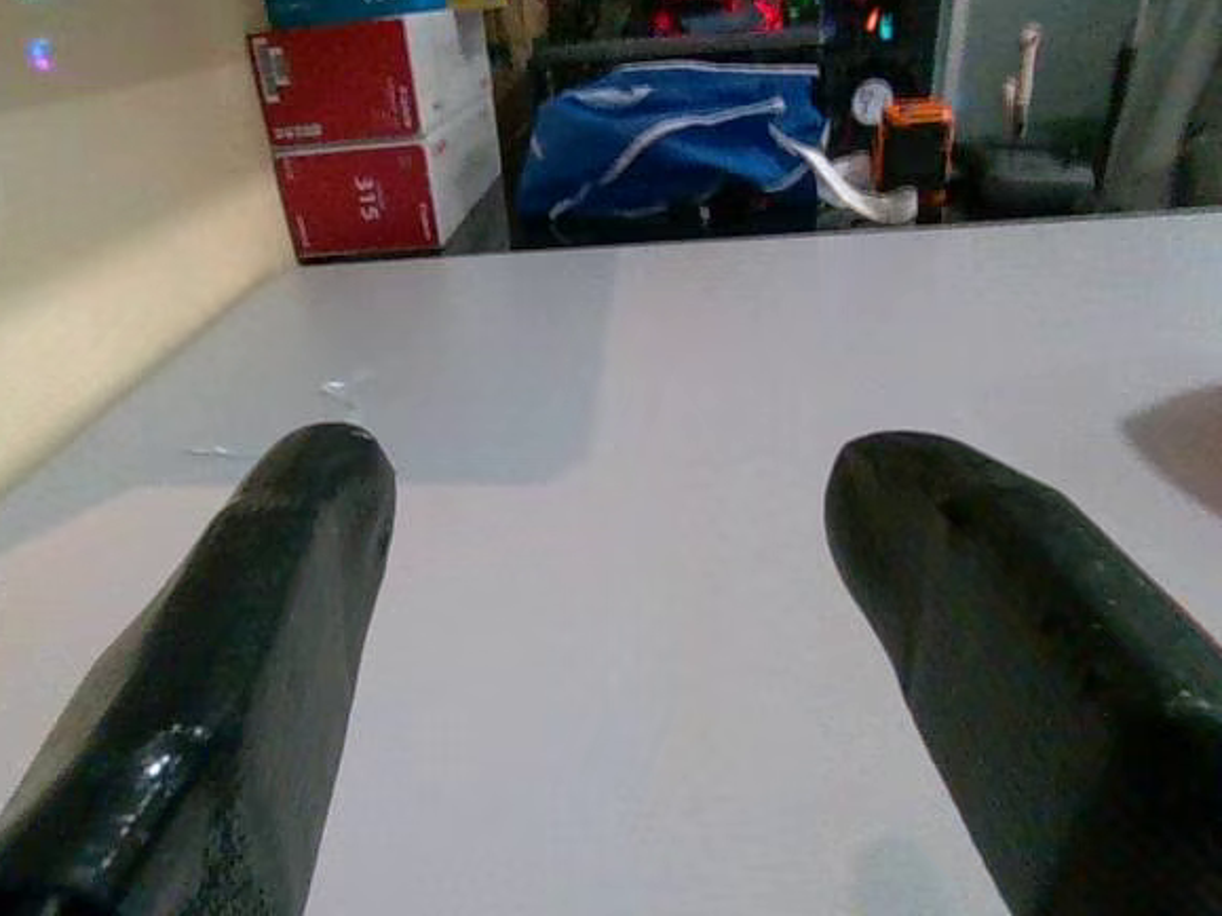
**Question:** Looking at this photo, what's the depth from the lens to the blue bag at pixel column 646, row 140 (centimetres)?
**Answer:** ~75 cm.

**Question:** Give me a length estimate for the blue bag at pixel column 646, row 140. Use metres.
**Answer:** ~0.29 m.

